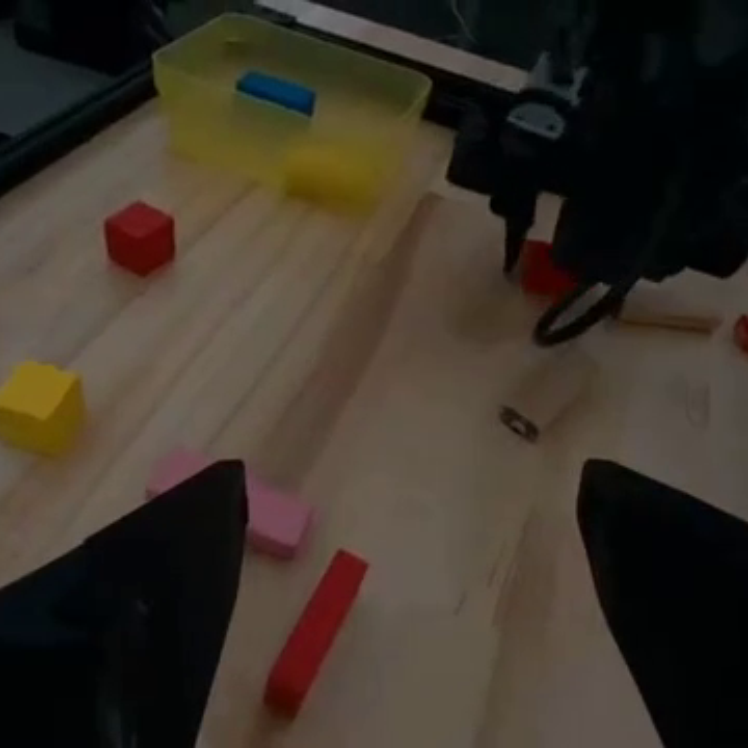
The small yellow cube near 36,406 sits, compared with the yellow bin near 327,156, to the left in the photo.
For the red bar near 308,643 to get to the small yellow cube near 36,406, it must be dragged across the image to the left.
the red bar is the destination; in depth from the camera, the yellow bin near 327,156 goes closer
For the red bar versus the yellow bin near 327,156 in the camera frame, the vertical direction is down.
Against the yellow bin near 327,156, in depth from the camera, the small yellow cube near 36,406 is closer.
